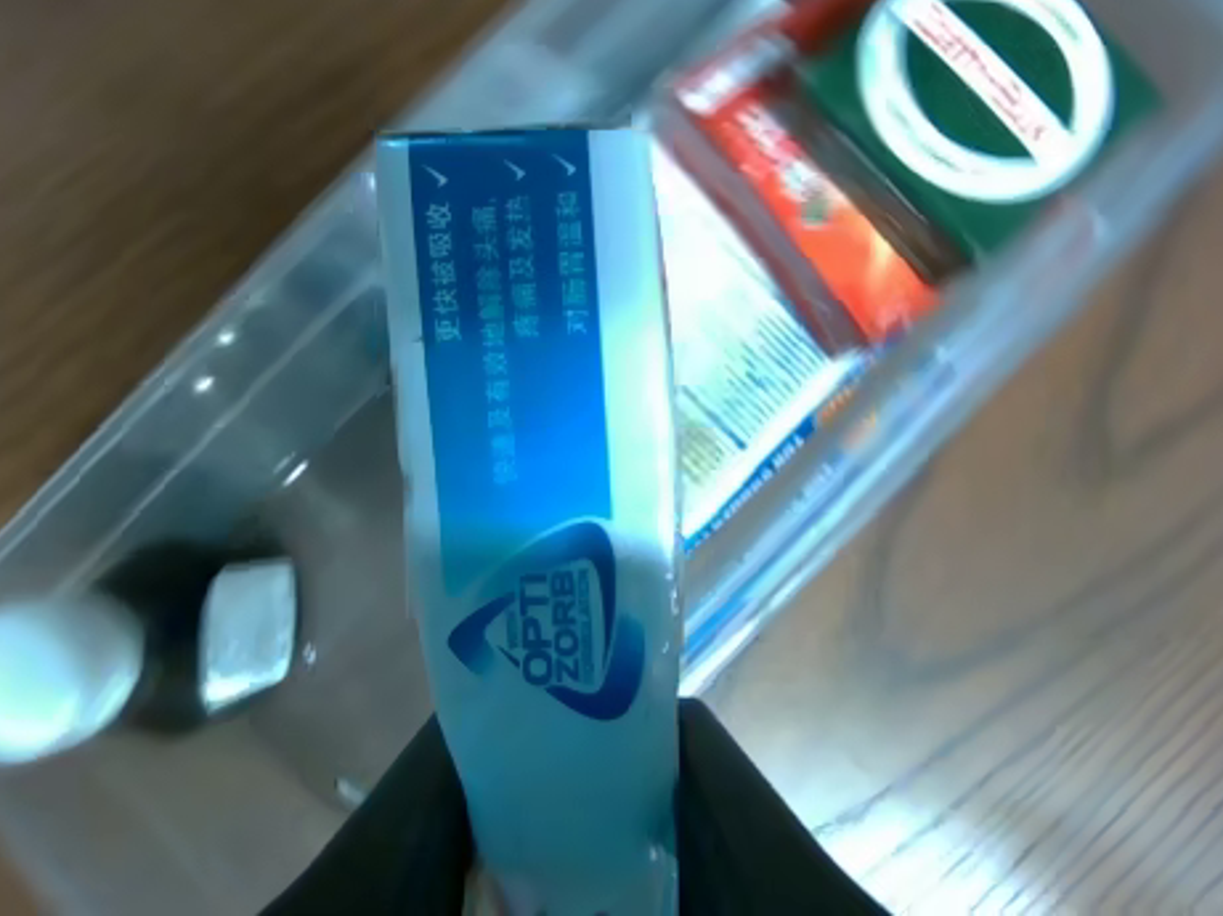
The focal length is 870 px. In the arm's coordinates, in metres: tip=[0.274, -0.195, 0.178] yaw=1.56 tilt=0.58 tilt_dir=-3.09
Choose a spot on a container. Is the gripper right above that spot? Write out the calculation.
Container: pixel (96, 465)
Going straight down, the gripper lands at: (545, 745)
Error right in the image ~ -0.110 m
Error up in the image ~ 0.040 m
Image right, in the arm's axes = (cos(yaw), sin(yaw)) = (cos(1.56), sin(1.56)) = (0.011, 1.000)
Image up, in the arm's axes = (-sin(yaw), cos(yaw)) = (-1.000, 0.011)
Move = error right * image right + error up * image up = -0.110 * (0.011, 1.000) + 0.040 * (-1.000, 0.011) = (-0.041, -0.110) m
Goal = tip + move = (0.274, -0.195) + (-0.041, -0.110) = (0.233, -0.305) m
Distance to move = sqrt((-0.041)**2 + (-0.110)**2) = 0.117 m
Lined up (within 0.02 m)? 0.117 >= 0.02, so no
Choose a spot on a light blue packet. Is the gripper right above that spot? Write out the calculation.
Light blue packet: pixel (534, 465)
Going straight down, the gripper lands at: (545, 745)
Error right in the image ~ 0.001 m
Error up in the image ~ 0.028 m
Image right, in the arm's axes = (cos(yaw), sin(yaw)) = (cos(1.56), sin(1.56)) = (0.011, 1.000)
Image up, in the arm's axes = (-sin(yaw), cos(yaw)) = (-1.000, 0.011)
Move = error right * image right + error up * image up = 0.001 * (0.011, 1.000) + 0.028 * (-1.000, 0.011) = (-0.028, 0.001) m
Goal = tip + move = (0.274, -0.195) + (-0.028, 0.001) = (0.246, -0.194) m
Distance to move = sqrt((-0.028)**2 + 0.001**2) = 0.028 m
Lined up (within 0.02 m)? 0.028 >= 0.02, so no
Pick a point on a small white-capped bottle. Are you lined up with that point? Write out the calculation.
Small white-capped bottle: pixel (43, 678)
Going straight down, the gripper lands at: (545, 745)
Error right in the image ~ -0.102 m
Error up in the image ~ -0.005 m (as if seen from straight overhead; perspective puts the point's pixel above the landing spot)
Image right, in the arm's axes = (cos(yaw), sin(yaw)) = (cos(1.56), sin(1.56)) = (0.011, 1.000)
Image up, in the arm's axes = (-sin(yaw), cos(yaw)) = (-1.000, 0.011)
Move = error right * image right + error up * image up = -0.102 * (0.011, 1.000) + (-0.005) * (-1.000, 0.011) = (0.004, -0.102) m
Goal = tip + move = (0.274, -0.195) + (0.004, -0.102) = (0.278, -0.297) m
Distance to move = sqrt(0.004**2 + (-0.102)**2) = 0.102 m
Lined up (within 0.02 m)? 0.102 >= 0.02, so no
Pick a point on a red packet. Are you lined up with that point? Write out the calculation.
Red packet: pixel (799, 187)
Going straight down, the gripper lands at: (545, 745)
Error right in the image ~ 0.060 m
Error up in the image ~ 0.116 m
Image right, in the arm's axes = (cos(yaw), sin(yaw)) = (cos(1.56), sin(1.56)) = (0.011, 1.000)
Image up, in the arm's axes = (-sin(yaw), cos(yaw)) = (-1.000, 0.011)
Move = error right * image right + error up * image up = 0.060 * (0.011, 1.000) + 0.116 * (-1.000, 0.011) = (-0.115, 0.061) m
Goal = tip + move = (0.274, -0.195) + (-0.115, 0.061) = (0.159, -0.134) m
Distance to move = sqrt((-0.115)**2 + 0.061**2) = 0.130 m
Lined up (within 0.02 m)? 0.130 >= 0.02, so no
